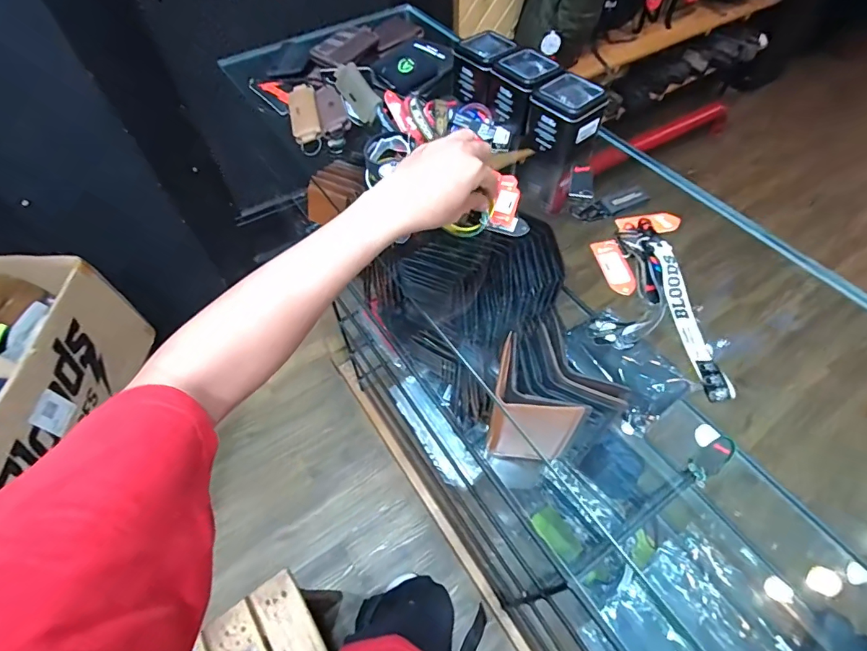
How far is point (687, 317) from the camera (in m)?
0.443
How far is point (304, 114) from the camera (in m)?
0.636
